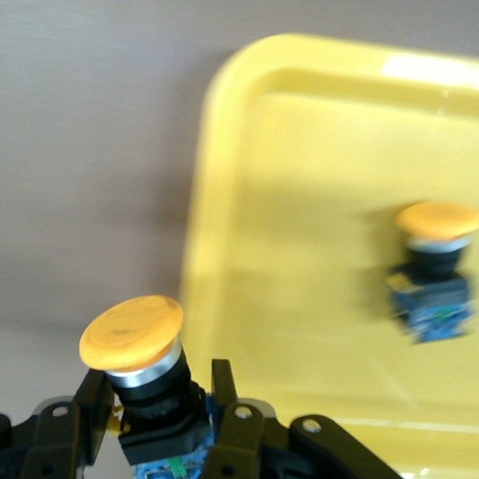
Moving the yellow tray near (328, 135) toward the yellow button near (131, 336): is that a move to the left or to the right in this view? Left.
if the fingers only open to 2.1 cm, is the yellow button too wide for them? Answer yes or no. Yes.
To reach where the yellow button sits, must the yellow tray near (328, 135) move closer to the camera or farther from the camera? Closer.
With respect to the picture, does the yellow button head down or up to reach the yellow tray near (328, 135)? Up.
